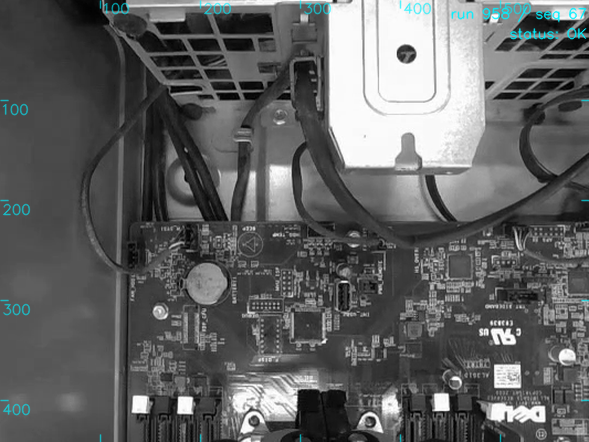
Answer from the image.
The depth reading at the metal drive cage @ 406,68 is 0.137 metres.
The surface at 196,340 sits 0.212 metres from the camera.
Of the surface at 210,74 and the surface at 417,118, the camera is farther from the surface at 210,74.
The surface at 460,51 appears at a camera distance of 0.137 metres.
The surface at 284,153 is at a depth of 0.233 metres.
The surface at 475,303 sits 0.210 metres from the camera.
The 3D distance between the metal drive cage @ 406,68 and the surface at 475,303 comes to 0.125 metres.
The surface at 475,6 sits 0.139 metres from the camera.
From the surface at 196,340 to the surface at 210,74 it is 0.124 metres.
